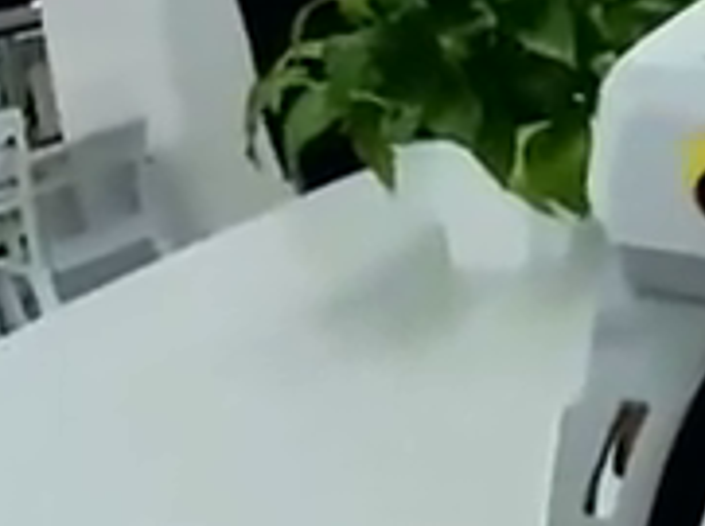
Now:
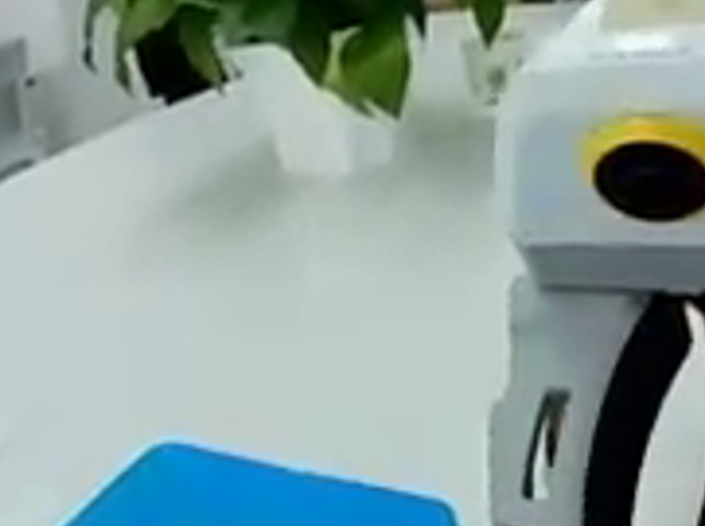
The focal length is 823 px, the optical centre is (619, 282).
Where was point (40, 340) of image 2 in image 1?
[220, 449]
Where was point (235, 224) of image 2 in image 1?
[414, 325]
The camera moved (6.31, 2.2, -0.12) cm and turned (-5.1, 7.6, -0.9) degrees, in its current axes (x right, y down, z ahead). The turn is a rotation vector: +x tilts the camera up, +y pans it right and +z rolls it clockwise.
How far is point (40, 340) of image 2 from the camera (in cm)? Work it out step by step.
In image 1: (220, 449)
Lens distortion: too large to triangulate
Estimated depth ≈ 43.1 cm
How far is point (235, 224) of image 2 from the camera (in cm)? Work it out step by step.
In image 1: (414, 325)
Lens distortion: too large to triangulate
Estimated depth ≈ 60.1 cm
